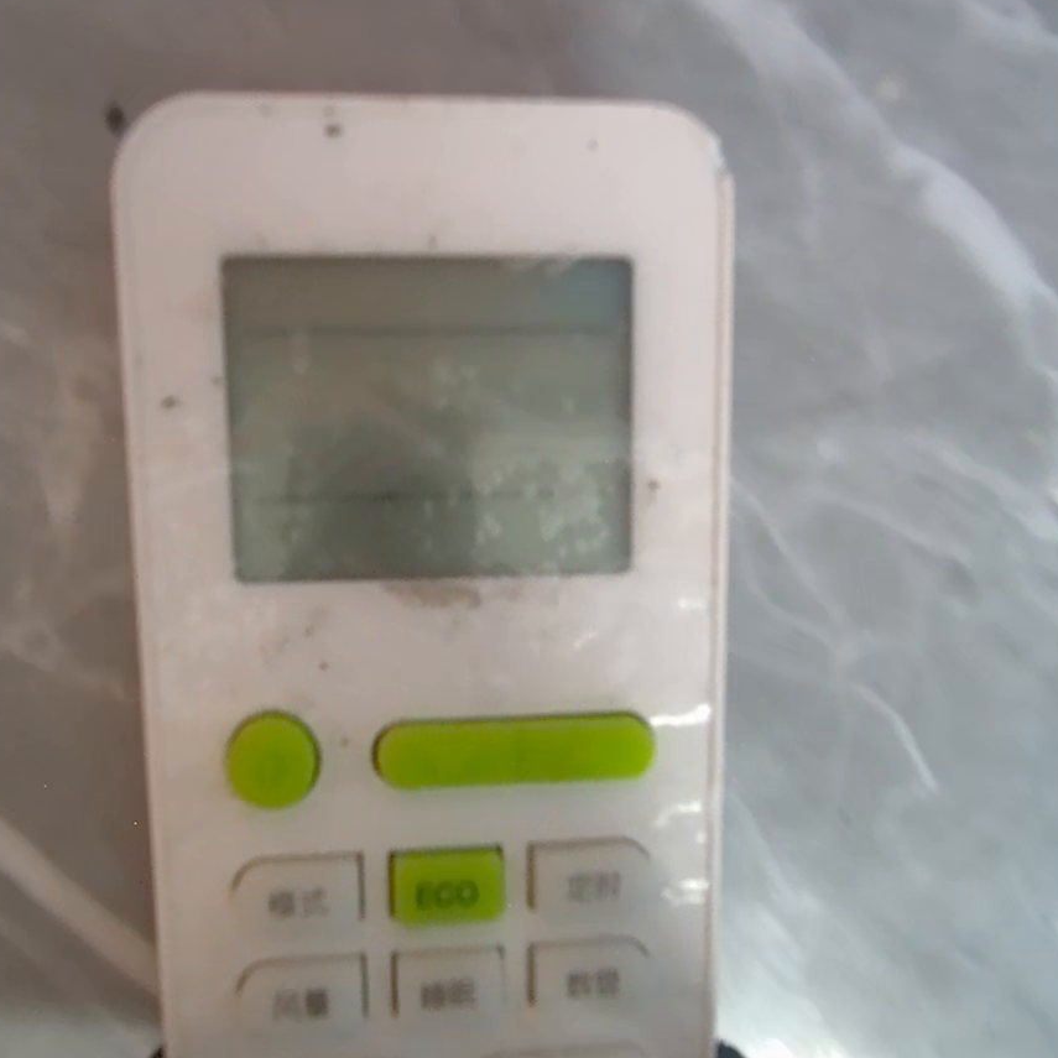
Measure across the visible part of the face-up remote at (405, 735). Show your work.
True span ≈ 5.4 cm
Endpoints: (145, 735), (719, 735)
Apparent span = 719 − 145 = 574 px
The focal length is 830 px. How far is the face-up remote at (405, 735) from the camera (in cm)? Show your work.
Depth = focal length × true span / apparent span = 830 × 5.4 / 574 = 7.8 cm
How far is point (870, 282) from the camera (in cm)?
9.7
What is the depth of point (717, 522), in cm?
7.8
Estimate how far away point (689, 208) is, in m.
0.075
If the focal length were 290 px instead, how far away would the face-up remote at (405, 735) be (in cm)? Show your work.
Depth = focal length × true span / apparent span = 290 × 5.4 / 574 = 2.7 cm
